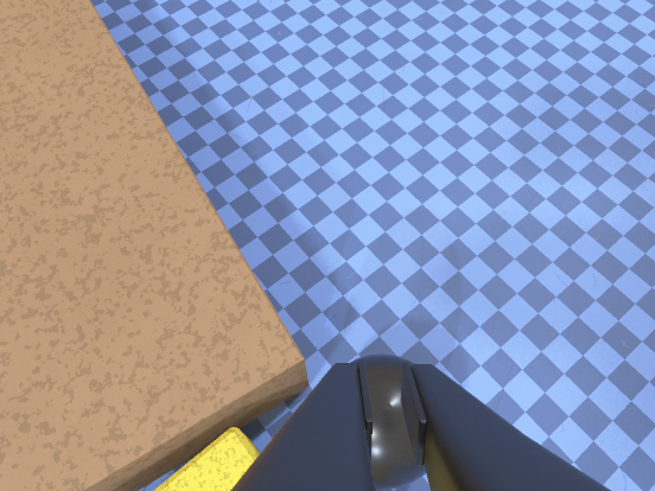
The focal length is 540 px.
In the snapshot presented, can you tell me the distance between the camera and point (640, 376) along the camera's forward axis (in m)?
0.21

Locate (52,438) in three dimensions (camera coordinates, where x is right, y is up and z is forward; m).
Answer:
(-0.084, -0.059, 0.164)

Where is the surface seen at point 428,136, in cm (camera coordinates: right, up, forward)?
(5.1, 5.4, 26.8)

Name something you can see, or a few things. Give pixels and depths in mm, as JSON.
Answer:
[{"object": "box", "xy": [80, 268], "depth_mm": 190}]

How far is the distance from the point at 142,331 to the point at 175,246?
0.03 m

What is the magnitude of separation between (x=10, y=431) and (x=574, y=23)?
33.2cm

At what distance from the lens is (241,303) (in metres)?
0.18

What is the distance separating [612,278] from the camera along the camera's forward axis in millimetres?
233

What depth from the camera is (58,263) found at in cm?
19.1

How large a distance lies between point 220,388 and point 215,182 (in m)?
0.12

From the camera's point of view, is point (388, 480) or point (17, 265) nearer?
point (388, 480)

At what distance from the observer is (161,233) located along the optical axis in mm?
197

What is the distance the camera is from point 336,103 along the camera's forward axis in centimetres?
27.9

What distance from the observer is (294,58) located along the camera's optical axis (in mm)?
294

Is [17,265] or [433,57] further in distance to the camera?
[433,57]

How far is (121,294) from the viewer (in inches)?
7.31

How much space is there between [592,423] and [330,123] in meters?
0.18
